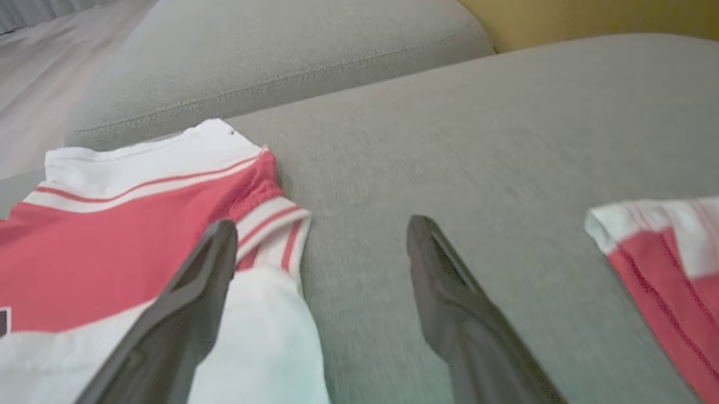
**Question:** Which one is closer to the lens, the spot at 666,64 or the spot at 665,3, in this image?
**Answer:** spot at 666,64

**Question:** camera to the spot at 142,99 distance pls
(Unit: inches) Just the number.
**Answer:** 19.2

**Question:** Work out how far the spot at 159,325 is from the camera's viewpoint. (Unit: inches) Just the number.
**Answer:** 2.9

